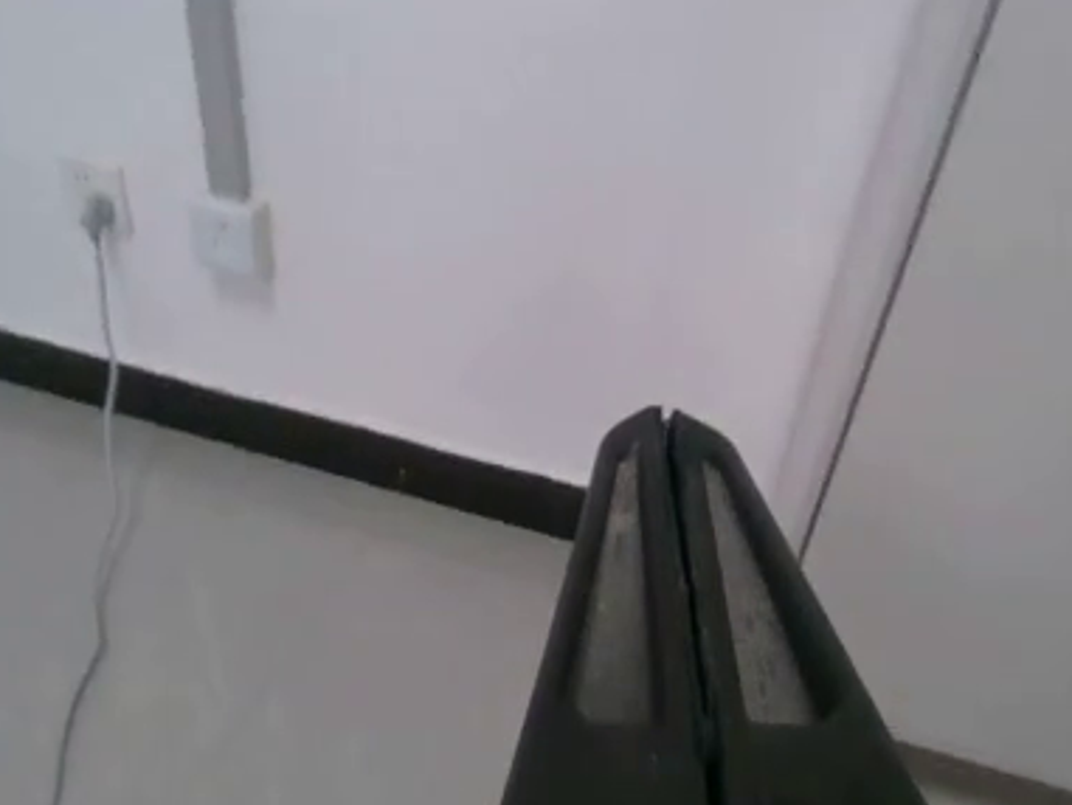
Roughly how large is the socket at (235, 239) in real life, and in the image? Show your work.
Actual size: about 5.6 cm
Opposite edges: (192, 239), (271, 239)
Size in the image = 271 - 192 = 79 px
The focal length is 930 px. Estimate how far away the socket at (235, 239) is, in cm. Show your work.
Depth = focal length * actual size / size in the image = 930 * 5.6 / 79 = 65.9 cm
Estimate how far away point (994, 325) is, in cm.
34.6
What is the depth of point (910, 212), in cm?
33.4
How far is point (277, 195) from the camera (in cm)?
62.3
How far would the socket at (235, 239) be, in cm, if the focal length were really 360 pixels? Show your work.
Depth = focal length * actual size / size in the image = 360 * 5.6 / 79 = 25.5 cm
